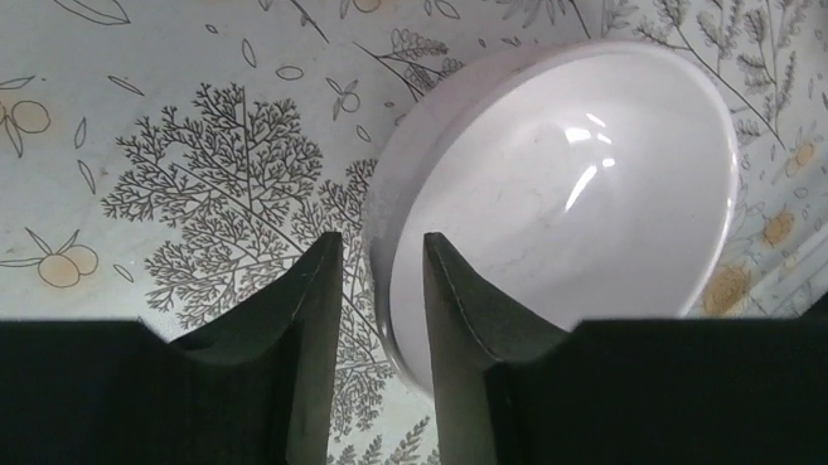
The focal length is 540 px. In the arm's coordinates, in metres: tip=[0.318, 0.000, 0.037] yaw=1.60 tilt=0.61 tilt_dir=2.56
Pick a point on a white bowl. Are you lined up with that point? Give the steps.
White bowl: pixel (558, 159)
Spot straight below the gripper: (359, 204)
Error right in the picture ≈ 0.068 m
Error up in the picture ≈ 0.008 m
Picture right, in the arm's axes = (cos(yaw), sin(yaw)) = (cos(1.60), sin(1.60)) = (-0.029, 1.000)
Picture up, in the arm's axes = (-sin(yaw), cos(yaw)) = (-1.000, -0.029)
Move = error right * picture right + error up * picture up = 0.068 * (-0.029, 1.000) + 0.008 * (-1.000, -0.029) = (-0.010, 0.068) m
New position = tip + move = (0.318, 0.000) + (-0.010, 0.068) = (0.308, 0.068) m
Length of the move = sqrt((-0.010)^2 + 0.068^2) = 0.069 m
Lined up (within 0.02 m)? 0.069 >= 0.02, so no
